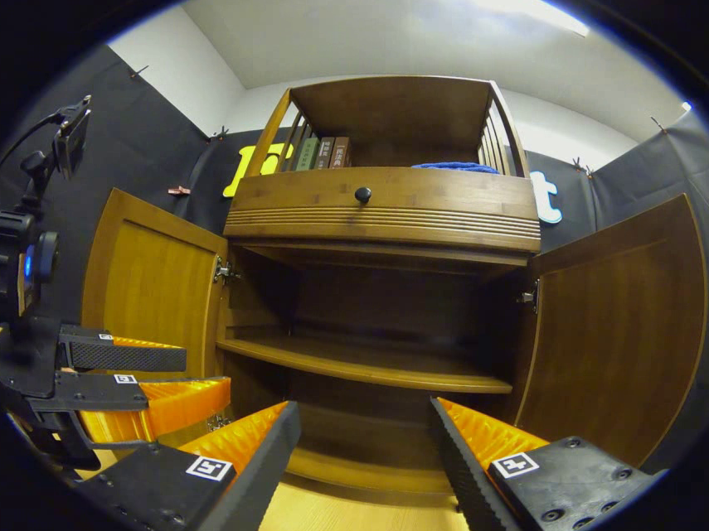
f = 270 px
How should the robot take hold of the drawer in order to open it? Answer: It should grip the round knob at the front of the drawer and pull it straight outward.
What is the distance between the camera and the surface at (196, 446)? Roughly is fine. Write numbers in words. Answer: Seven centimetres
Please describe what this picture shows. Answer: A fisheye view shows a brown wooden cabinet with its two doors open and its shelves empty, with books and a blue item on top and black and orange robotic grippers in the foreground.
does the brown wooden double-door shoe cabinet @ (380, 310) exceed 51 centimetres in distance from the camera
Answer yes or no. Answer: Yes
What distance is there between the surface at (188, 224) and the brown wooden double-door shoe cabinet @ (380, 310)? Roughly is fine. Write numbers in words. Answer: Fifty-five centimetres
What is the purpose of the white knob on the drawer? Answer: The knob is black; it serves to pull the drawer open.
